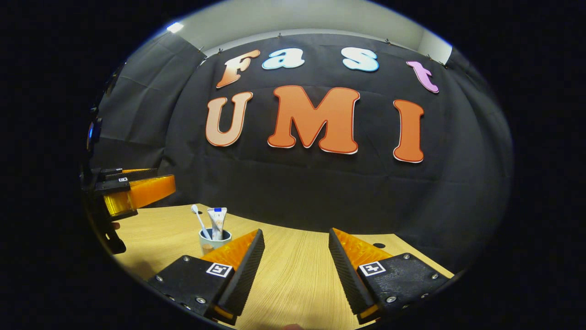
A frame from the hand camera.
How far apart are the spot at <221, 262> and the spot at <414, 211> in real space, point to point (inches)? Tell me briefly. Around 25.1 in, point to point.
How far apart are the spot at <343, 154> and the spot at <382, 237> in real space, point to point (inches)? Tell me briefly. Around 15.7 in, point to point.
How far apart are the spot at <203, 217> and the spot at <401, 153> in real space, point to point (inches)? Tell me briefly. Around 33.1 in, point to point.
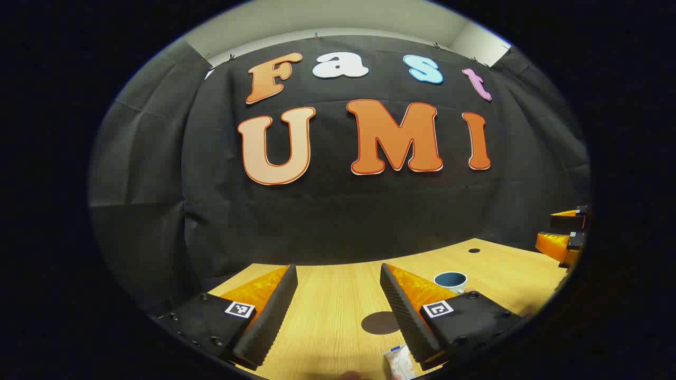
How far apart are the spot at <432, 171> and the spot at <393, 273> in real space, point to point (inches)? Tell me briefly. Around 26.7 in, point to point.
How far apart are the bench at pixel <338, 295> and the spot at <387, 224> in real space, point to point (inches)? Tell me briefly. Around 15.6 in, point to point.
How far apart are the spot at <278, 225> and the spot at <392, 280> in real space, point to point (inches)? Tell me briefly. Around 24.7 in, point to point.
